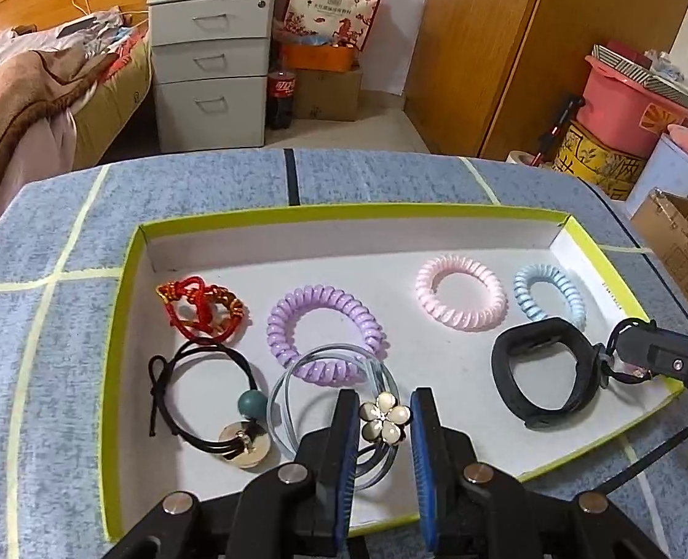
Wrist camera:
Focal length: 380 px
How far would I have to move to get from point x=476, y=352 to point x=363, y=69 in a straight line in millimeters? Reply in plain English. ~1655 millimetres
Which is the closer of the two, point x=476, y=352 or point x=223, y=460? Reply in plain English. Point x=223, y=460 is closest.
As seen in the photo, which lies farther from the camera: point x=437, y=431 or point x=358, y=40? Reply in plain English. Point x=358, y=40, I'd say.
